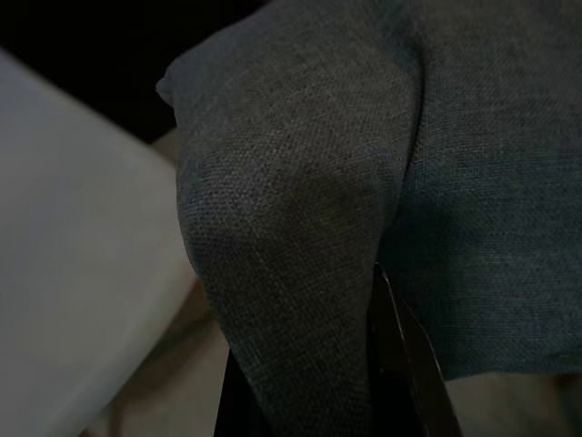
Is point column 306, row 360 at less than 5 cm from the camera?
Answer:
No
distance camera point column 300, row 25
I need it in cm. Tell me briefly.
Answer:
Measured from the camera, point column 300, row 25 is 10 cm away.
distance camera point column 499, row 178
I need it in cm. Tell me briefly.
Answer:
The distance from the camera to point column 499, row 178 is 9 cm.
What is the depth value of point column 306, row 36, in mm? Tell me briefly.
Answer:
From the lens, point column 306, row 36 is about 100 mm away.
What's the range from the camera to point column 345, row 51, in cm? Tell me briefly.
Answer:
The depth of point column 345, row 51 is 9 cm.
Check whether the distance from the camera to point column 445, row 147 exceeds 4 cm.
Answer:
Yes
